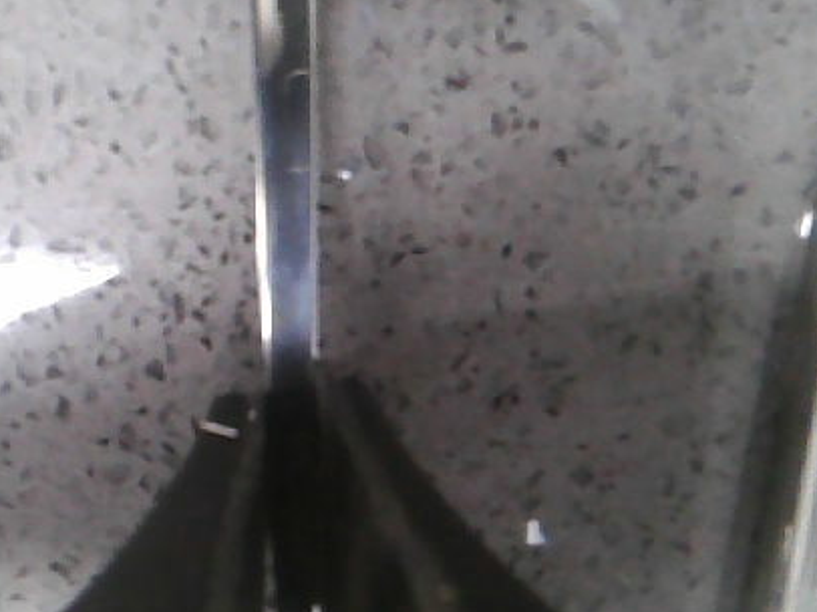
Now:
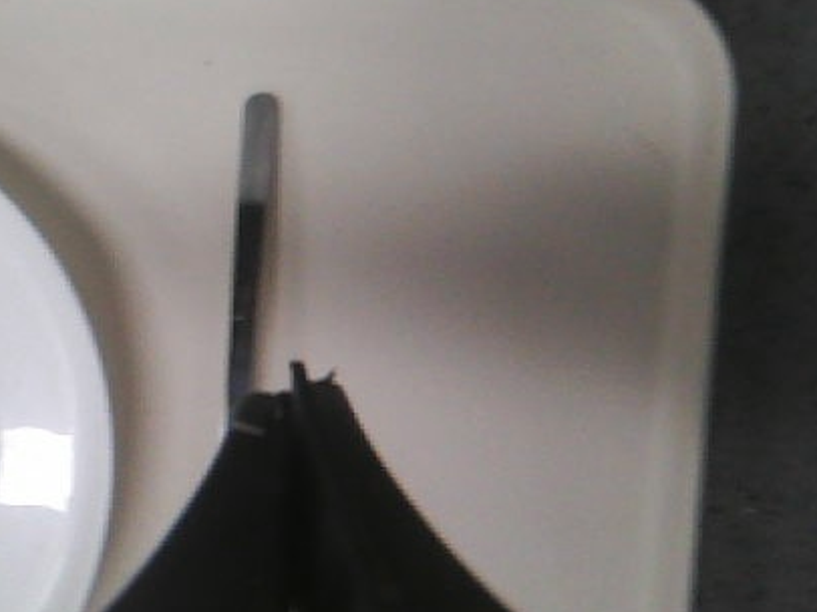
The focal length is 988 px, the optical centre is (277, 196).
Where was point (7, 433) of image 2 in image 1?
out of view
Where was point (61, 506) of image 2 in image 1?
out of view
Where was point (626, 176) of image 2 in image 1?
out of view
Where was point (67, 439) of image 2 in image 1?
out of view
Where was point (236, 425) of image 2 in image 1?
on the gripper
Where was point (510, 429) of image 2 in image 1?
out of view
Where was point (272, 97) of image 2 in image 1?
out of view
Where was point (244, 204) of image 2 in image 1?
out of view
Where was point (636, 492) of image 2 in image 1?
out of view
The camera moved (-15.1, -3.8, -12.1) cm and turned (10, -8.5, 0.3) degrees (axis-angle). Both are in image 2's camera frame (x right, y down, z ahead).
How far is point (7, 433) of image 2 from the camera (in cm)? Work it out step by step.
Match in image 1: out of view, so can't triangulate
Depth by eye ≈ 26.1 cm
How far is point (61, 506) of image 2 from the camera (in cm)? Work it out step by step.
Match in image 1: out of view, so can't triangulate
Depth by eye ≈ 25.9 cm
